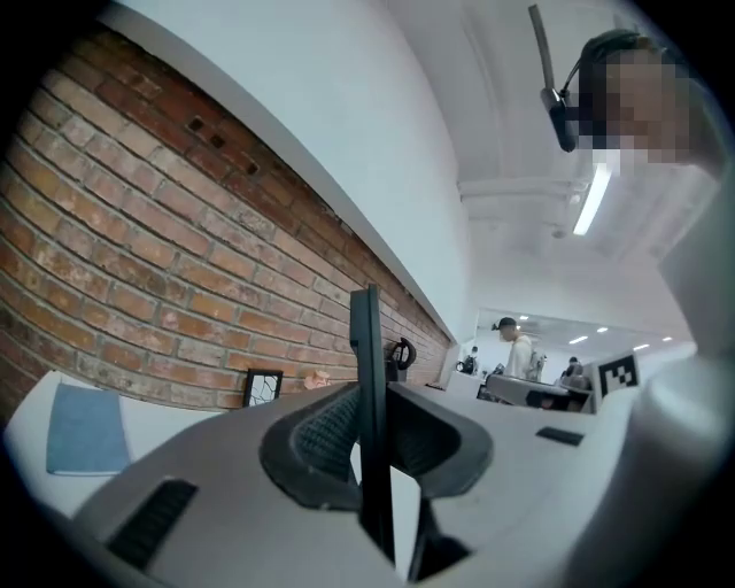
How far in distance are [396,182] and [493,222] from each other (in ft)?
7.296

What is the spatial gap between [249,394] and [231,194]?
0.512 metres

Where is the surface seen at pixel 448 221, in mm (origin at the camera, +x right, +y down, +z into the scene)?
(650, -612, 1270)

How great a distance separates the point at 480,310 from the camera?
2662 mm

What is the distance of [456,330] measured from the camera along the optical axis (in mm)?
2101

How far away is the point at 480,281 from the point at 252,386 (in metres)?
3.262

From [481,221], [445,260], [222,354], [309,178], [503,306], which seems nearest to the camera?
[222,354]

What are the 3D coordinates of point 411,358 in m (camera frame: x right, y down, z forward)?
(0.219, 0.319, 0.834)

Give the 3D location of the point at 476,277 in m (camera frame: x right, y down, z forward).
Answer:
(1.892, -0.331, 2.752)

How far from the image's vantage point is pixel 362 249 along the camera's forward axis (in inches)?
28.21

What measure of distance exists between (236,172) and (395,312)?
0.949m

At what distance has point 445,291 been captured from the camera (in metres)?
1.358

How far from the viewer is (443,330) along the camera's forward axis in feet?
6.050

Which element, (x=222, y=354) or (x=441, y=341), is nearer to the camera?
(x=222, y=354)

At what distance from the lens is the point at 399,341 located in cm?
110.0

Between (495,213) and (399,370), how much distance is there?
2.379 m

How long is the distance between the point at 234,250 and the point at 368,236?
42.3 centimetres

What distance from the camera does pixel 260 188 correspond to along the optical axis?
0.369 metres

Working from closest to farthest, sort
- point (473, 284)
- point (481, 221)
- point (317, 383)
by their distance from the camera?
1. point (317, 383)
2. point (481, 221)
3. point (473, 284)

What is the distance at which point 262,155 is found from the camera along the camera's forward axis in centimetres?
34.7

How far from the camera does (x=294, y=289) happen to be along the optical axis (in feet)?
1.637

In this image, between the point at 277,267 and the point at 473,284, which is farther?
the point at 473,284

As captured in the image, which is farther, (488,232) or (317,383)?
(488,232)
